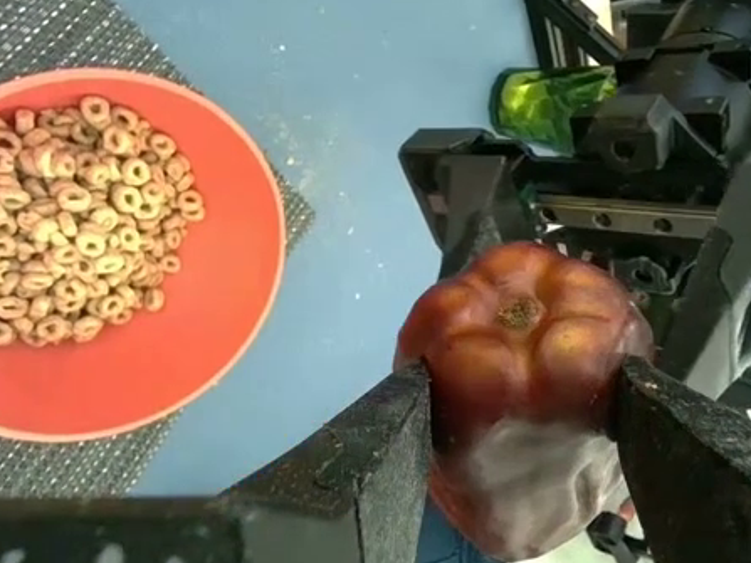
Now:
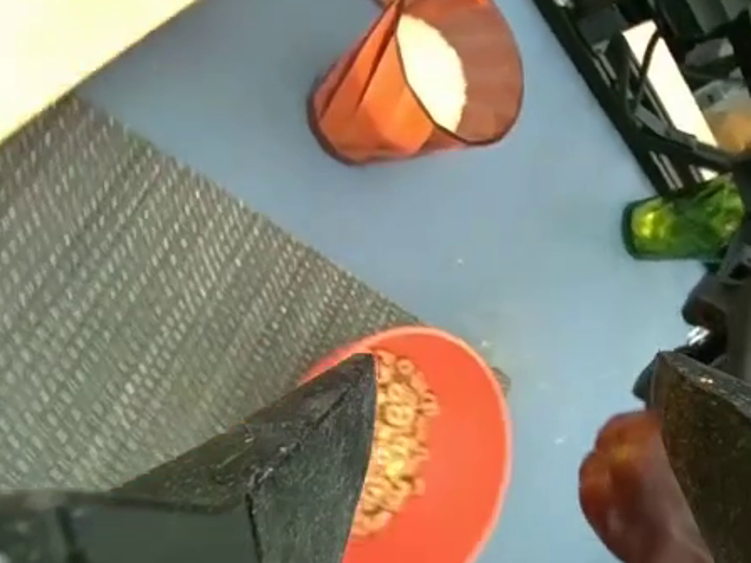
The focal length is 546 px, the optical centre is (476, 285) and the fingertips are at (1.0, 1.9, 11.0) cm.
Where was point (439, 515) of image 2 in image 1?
[175, 337]
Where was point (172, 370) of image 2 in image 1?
out of view
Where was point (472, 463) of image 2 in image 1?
[232, 287]
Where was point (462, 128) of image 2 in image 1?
out of view
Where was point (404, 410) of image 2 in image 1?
[145, 199]
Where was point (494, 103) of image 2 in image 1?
out of view
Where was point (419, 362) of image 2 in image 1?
[182, 144]
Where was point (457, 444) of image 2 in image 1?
[218, 262]
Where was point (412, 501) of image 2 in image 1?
[140, 316]
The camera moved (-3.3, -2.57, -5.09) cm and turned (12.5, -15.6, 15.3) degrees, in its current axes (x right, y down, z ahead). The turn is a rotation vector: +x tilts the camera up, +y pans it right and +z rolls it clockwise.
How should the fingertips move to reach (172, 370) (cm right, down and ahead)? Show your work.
In image 1: out of view, so can't triangulate
Estimated depth: about 27.5 cm
Right of the camera: about -15.5 cm
Down from the camera: about 4.3 cm
From the fingertips = (right, down, depth) - fingertips = (-15.5, 4.3, 27.5) - (1.0, 1.9, 11.0) = (-16.5, 2.4, 16.5) cm
If I closed now, would that point be between the fingertips? no
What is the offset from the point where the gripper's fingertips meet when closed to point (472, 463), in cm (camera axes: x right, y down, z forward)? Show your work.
In image 1: (232, 287)
Lens distortion: small
With the camera's turn undone = (232, 287) rotated by (-12.5, 15.6, -15.3) degrees = (412, 446)
Disparity in x = 412 - 472 = -60 px
Pixels from centre = 412 - 476 = -64 px
Depth = (focal length * move right - pixels from centre * move ahead) / disparity = (546 * (-3.3) - (-64) * (-5.09)) / (-60) = (-1801.8 - 325.76) / (-60) = -2127.56 / (-60) = 35.5 cm
Right of the camera = (x - centre x) * depth / focal length = (472 - 476) * 35.5 / 546 = -0.3 cm
Down from the camera = (y - centre y) * depth / focal length = (463 - 285) * 35.5 / 546 = 11.6 cm
From the fingertips = (right, down, depth) - fingertips = (-0.3, 11.6, 35.5) - (1.0, 1.9, 11.0) = (-1.3, 9.7, 24.5) cm
If I closed now, would that point be between the fingertips? no
